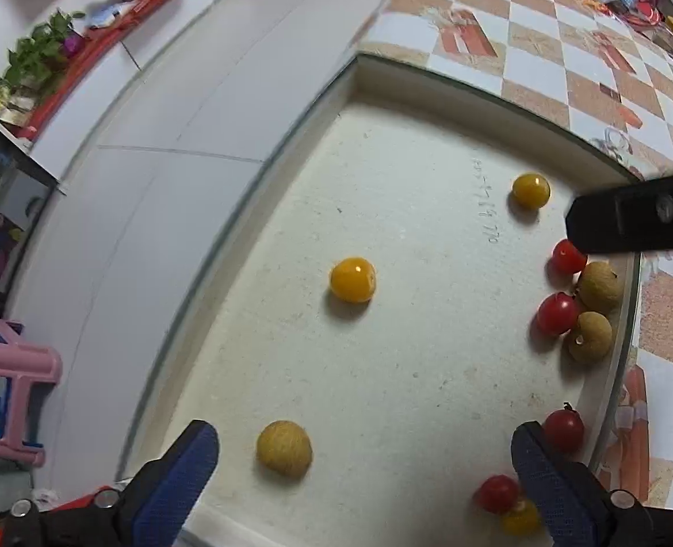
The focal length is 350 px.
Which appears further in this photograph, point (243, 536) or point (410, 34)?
point (410, 34)

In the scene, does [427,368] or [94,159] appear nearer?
[427,368]

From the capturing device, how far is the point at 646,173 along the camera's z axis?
0.673 feet

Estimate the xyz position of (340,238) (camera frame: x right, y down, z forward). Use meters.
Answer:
(0.002, -0.019, 0.194)

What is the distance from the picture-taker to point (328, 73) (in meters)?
1.047

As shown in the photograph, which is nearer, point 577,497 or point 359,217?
point 577,497

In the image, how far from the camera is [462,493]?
14.3 cm

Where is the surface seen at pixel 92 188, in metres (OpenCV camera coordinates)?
(-0.857, -0.327, 1.011)

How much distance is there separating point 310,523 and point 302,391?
6.9cm

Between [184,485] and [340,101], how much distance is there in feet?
0.746

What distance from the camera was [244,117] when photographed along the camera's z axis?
3.315 feet

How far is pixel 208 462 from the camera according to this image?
0.095m

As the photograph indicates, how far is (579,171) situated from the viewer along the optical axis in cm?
19.5

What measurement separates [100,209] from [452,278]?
117.7 cm

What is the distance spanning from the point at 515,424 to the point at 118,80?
1.569m

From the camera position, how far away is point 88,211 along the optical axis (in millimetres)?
978

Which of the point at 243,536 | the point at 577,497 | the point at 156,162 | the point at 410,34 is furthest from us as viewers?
the point at 156,162

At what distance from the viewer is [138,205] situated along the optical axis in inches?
37.45

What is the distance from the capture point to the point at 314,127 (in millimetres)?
204

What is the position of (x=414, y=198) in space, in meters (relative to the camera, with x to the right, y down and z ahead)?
(0.044, -0.044, 0.199)

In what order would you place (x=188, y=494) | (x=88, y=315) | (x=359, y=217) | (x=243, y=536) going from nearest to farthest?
(x=188, y=494), (x=243, y=536), (x=359, y=217), (x=88, y=315)

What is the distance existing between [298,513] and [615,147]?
1.139 feet

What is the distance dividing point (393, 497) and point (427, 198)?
16.3cm
